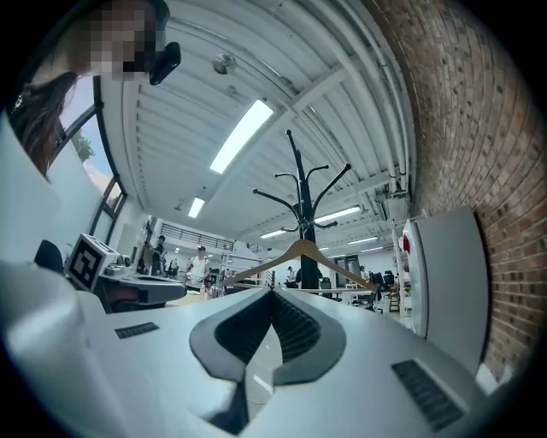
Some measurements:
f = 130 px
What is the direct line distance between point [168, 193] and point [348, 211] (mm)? 4510 millimeters
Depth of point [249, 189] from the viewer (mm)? 2736 millimeters
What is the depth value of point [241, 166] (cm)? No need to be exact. 191 centimeters
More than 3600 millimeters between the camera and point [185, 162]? no
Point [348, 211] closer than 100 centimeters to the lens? no
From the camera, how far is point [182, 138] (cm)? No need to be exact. 155 centimeters
